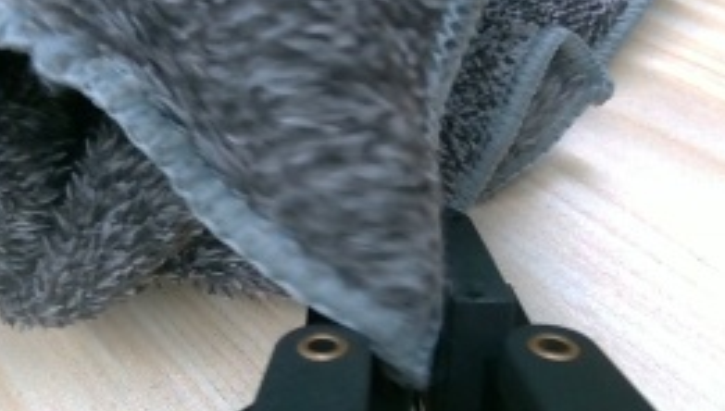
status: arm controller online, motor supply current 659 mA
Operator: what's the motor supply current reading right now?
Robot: the motor supply current is 659 mA.
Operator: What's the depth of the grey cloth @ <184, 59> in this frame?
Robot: 2.9 inches
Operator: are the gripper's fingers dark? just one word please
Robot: yes
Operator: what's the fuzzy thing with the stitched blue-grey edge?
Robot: a grey cloth
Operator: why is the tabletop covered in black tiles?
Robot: it's not black tile, it's a pale surface with a wood-like grain.
